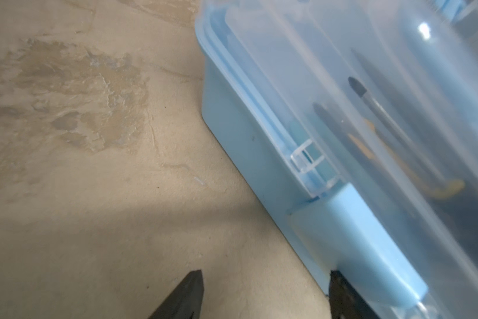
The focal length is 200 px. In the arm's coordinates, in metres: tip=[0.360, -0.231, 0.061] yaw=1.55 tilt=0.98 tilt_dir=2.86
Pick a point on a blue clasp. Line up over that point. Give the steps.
Blue clasp: pixel (359, 244)
Spot straight below the gripper: (239, 281)
Gap right in the picture ~ 0.024 m
Gap up in the picture ~ 0.013 m
Picture right, in the arm's axes = (cos(yaw), sin(yaw)) = (cos(1.55), sin(1.55)) = (0.021, 1.000)
Picture up, in the arm's axes = (-sin(yaw), cos(yaw)) = (-1.000, 0.021)
Move = gap right * picture right + gap up * picture up = 0.024 * (0.021, 1.000) + 0.013 * (-1.000, 0.021) = (-0.012, 0.024) m
Target = tip + move = (0.360, -0.231) + (-0.012, 0.024) = (0.348, -0.207) m
Length of the move = sqrt((-0.012)**2 + 0.024**2) = 0.027 m
Already lined up (within 0.02 m)? 0.027 >= 0.02, so no
